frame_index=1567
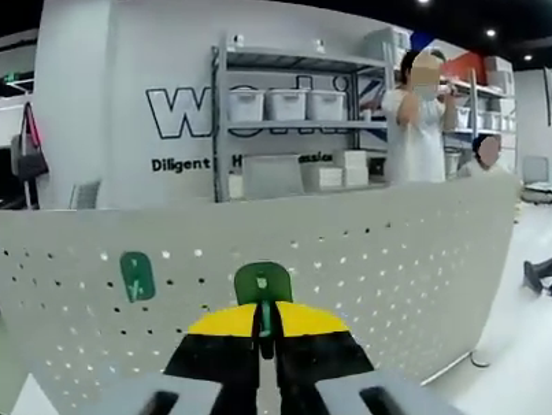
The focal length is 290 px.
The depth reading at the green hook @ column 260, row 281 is 0.13m.
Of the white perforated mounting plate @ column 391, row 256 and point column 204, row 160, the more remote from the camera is point column 204, row 160.
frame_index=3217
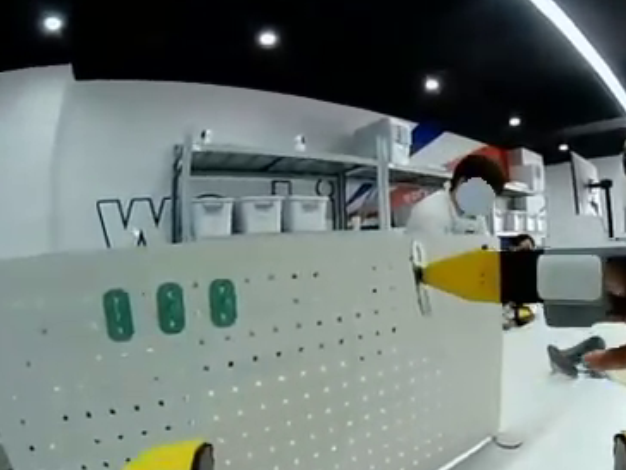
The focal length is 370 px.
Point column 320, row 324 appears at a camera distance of 0.38m.
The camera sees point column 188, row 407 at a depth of 0.31m.
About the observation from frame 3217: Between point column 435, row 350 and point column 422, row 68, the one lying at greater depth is point column 422, row 68.
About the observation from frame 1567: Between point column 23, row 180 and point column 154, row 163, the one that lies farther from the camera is point column 154, row 163.
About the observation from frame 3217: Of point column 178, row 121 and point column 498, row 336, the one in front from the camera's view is point column 498, row 336.
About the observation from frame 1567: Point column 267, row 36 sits 2.47m from the camera.
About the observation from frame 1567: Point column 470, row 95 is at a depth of 2.76m.
